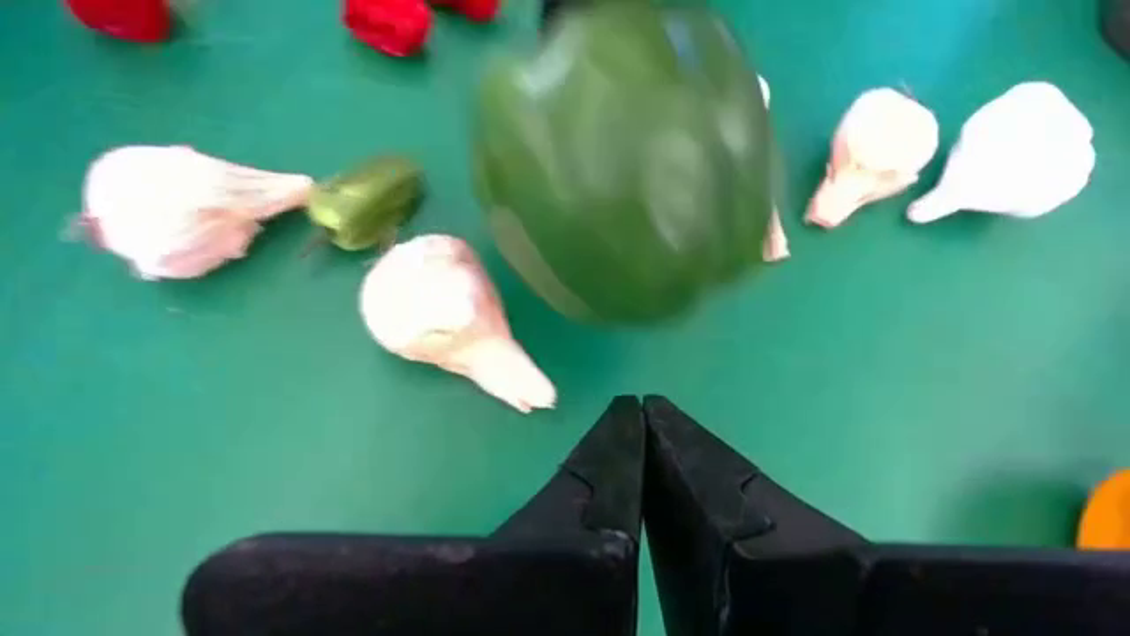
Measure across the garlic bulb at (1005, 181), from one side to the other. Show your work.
Real size: about 5.1 cm
Edge pixels: (967, 120), (1027, 216)
Apparent size = sqrt((1027 - 967)^2 + (216 - 120)^2) = 113 px
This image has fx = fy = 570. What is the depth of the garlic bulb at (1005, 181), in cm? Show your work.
Distance = focal length * real size / apparent size = 570 * 5.1 / 113 = 25.7 cm
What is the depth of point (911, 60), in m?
0.315
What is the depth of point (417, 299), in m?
0.167
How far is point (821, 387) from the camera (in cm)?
22.9
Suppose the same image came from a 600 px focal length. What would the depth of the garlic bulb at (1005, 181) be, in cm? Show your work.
Distance = focal length * real size / apparent size = 600 * 5.1 / 113 = 27.1 cm
